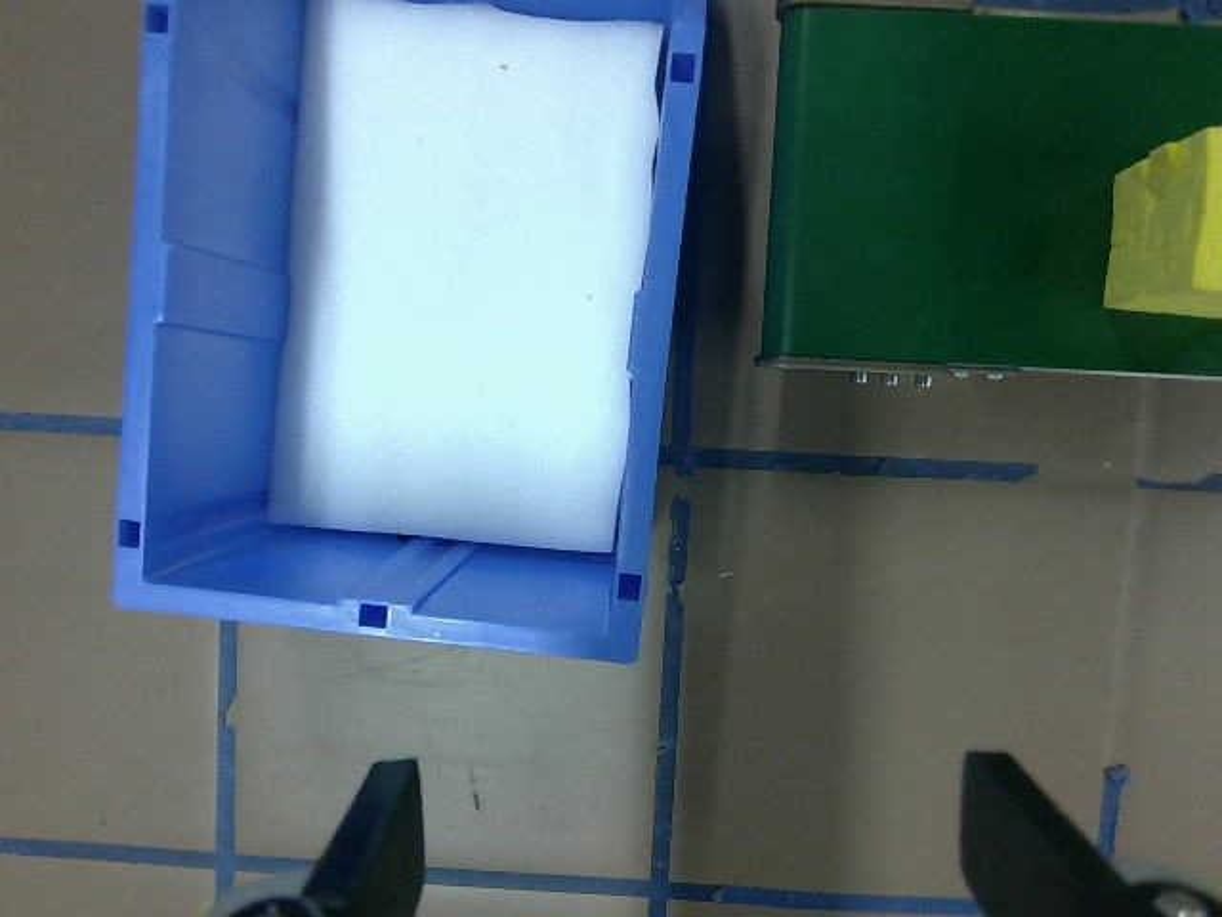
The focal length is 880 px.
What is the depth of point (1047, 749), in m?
0.468
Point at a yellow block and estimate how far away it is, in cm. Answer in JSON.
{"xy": [1169, 230], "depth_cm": 32.9}
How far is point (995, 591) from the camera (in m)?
0.462
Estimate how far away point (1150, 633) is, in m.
0.461
